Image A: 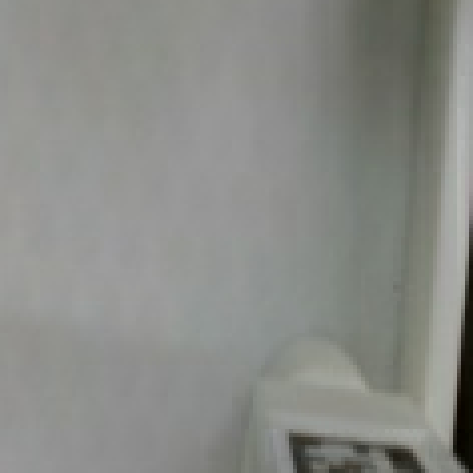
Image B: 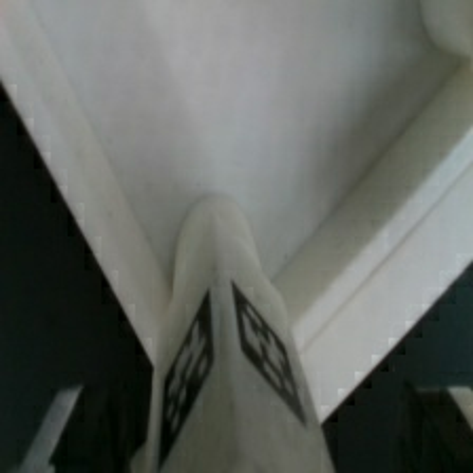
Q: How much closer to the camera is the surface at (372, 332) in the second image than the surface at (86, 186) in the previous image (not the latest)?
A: 2.8 cm
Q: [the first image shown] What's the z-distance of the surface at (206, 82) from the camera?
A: Roughly 15.1 cm
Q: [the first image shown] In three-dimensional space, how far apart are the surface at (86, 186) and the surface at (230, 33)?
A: Roughly 3.9 cm
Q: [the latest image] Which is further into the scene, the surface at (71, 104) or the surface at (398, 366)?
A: The surface at (398, 366)
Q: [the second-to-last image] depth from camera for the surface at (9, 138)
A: Roughly 15.2 cm
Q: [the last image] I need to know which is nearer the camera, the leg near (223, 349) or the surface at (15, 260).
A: The leg near (223, 349)
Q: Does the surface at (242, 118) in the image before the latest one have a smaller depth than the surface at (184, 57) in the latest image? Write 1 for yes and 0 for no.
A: 0
